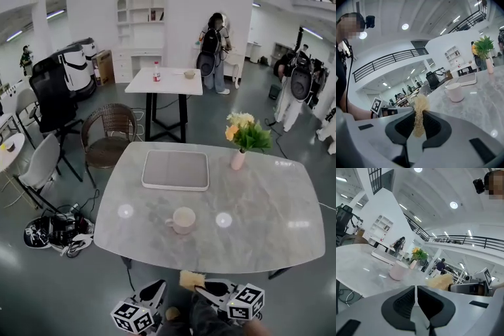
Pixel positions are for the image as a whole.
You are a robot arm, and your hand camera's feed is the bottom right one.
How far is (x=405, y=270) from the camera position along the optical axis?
0.308 m

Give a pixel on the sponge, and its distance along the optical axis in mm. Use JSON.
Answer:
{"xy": [440, 282], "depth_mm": 140}

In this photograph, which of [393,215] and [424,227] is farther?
[424,227]

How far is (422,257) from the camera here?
0.711m

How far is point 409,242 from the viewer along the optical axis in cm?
391.4

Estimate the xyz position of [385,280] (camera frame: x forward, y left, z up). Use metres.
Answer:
(0.226, 0.160, -0.132)

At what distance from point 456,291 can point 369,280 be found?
29.4 cm

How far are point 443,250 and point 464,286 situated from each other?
4270 millimetres

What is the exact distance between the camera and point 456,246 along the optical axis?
10.206ft

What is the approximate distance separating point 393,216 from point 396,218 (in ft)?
0.750

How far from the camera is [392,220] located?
3.002 meters

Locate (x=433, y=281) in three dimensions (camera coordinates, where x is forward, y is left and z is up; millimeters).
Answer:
(146, -38, -79)

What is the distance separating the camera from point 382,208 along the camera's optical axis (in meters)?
2.571

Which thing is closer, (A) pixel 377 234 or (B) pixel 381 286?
(B) pixel 381 286

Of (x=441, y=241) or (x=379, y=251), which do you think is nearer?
(x=379, y=251)

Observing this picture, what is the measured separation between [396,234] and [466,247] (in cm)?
393.9

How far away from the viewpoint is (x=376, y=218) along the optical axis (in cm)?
253.8

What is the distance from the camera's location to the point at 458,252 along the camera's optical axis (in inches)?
119.81

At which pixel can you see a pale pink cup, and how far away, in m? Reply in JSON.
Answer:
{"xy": [399, 270], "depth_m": 0.289}
